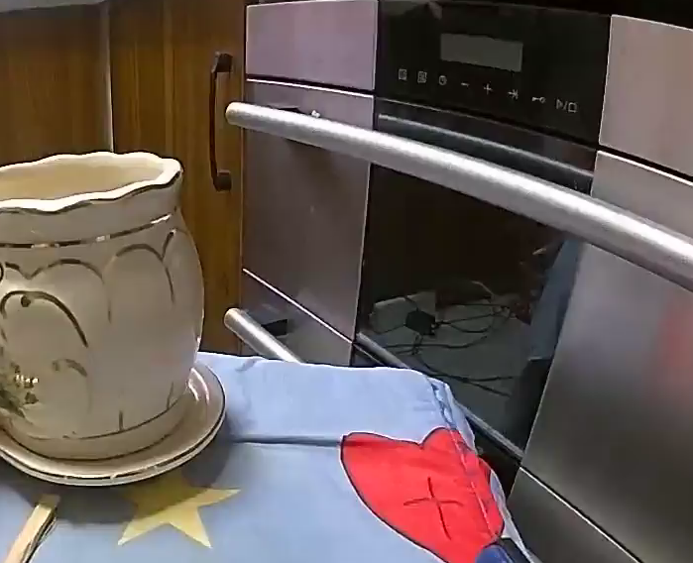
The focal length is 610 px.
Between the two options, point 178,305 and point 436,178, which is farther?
point 436,178

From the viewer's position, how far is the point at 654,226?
0.252 metres

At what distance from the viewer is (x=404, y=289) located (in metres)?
0.468

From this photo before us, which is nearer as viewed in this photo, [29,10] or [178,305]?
[178,305]

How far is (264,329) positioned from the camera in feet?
1.912

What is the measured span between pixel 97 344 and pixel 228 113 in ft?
1.303

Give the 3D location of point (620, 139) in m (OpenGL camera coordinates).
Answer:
(0.147, 0.079, -0.297)

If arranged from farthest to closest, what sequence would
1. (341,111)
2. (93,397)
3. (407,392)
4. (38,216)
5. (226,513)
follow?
(341,111), (407,392), (226,513), (93,397), (38,216)

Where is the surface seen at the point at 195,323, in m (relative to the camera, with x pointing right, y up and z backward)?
(-0.053, -0.015, -0.212)

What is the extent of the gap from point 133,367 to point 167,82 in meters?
0.654

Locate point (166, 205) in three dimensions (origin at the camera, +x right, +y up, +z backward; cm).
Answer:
(-5.7, 2.6, -19.1)

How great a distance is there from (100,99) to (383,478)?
3.012ft

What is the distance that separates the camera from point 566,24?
31.0 cm

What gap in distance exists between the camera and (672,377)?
290mm

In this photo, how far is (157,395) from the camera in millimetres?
204

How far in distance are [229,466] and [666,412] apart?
232 mm

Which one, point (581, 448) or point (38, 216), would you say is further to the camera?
point (581, 448)

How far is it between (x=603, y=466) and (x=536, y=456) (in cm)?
5.1

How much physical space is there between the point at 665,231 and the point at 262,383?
0.204 m

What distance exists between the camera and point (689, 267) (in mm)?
234

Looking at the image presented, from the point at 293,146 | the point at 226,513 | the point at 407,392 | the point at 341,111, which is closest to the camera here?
the point at 226,513

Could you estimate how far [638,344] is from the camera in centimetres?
30.6

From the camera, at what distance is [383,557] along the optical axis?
198 mm
